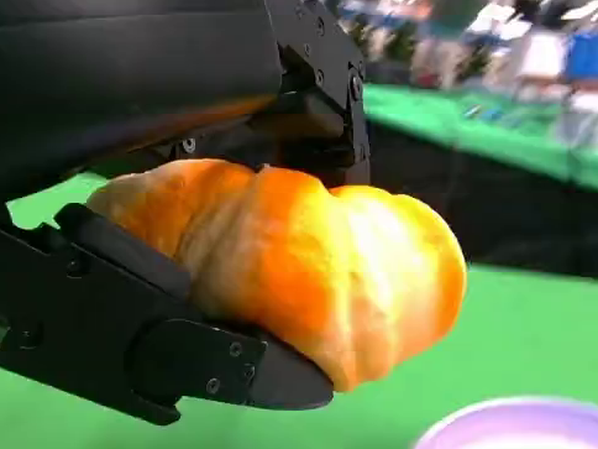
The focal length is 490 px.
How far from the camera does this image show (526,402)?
0.725ft

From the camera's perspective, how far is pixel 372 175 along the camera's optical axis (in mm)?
783

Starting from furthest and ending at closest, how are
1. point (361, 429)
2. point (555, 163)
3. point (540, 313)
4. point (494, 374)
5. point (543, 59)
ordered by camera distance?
1. point (543, 59)
2. point (555, 163)
3. point (540, 313)
4. point (494, 374)
5. point (361, 429)

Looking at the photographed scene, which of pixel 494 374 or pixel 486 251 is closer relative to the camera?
pixel 494 374

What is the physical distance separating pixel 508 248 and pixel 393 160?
0.752 ft

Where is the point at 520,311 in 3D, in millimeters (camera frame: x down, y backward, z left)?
(71, -396, -180)

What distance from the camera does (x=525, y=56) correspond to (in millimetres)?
1766

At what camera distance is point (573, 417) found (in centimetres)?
22.3

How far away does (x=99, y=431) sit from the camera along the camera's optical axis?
20.9 centimetres

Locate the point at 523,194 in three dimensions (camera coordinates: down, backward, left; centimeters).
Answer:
(-4.5, -73.8, -33.8)

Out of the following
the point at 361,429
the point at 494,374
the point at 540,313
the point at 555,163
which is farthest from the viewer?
the point at 555,163

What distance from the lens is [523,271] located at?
0.78 meters

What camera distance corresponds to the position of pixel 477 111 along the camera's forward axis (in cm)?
89.8

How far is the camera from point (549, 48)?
5.697ft

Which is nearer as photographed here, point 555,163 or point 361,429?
point 361,429

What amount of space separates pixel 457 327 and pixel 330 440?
166mm

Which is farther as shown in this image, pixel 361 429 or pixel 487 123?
pixel 487 123

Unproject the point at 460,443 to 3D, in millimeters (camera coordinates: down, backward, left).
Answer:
(94, -207, -69)

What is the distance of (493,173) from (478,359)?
0.48m

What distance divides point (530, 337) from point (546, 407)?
146 millimetres

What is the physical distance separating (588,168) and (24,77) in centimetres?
80.6

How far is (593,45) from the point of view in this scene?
2.572 feet

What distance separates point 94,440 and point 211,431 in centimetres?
5.0
